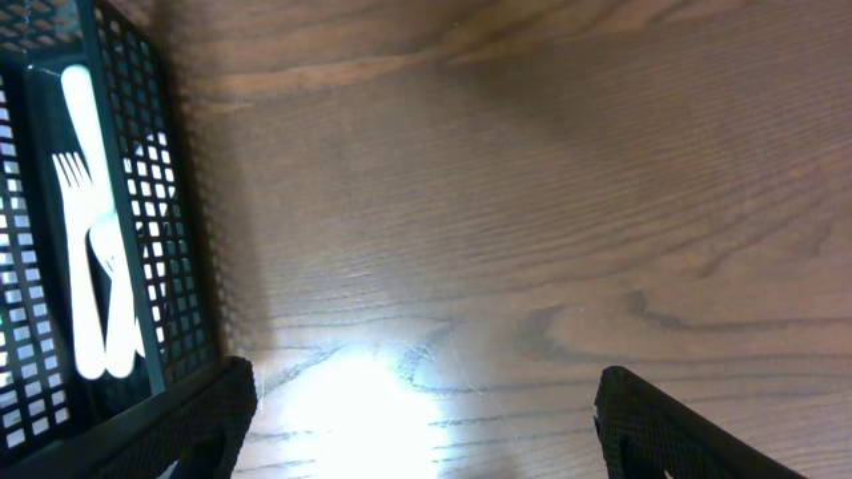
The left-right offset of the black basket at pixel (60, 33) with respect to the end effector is 244 millimetres to the left.
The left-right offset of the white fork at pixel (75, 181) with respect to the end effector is 242 millimetres to the left.
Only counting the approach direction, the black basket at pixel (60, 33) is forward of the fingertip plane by 245 millimetres.
